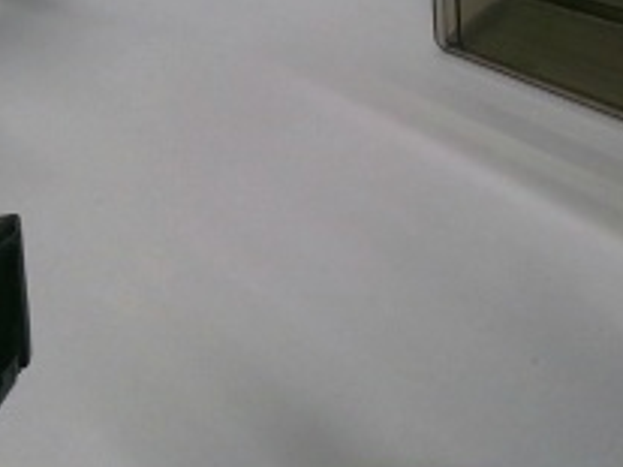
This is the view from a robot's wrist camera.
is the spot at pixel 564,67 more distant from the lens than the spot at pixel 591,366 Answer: yes
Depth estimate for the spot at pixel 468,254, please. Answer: The spot at pixel 468,254 sits about 7.4 inches away.
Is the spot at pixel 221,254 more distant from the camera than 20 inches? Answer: no
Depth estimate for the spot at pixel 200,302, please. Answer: Approximately 7.7 inches.
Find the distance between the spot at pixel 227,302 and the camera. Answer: The camera is 7.7 inches from the spot at pixel 227,302.
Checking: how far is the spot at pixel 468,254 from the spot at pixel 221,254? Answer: Just about 2.9 inches.
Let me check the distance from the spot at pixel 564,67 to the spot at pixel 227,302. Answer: Close to 5.1 inches.
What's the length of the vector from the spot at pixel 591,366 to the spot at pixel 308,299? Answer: Somewhere around 2.9 inches.
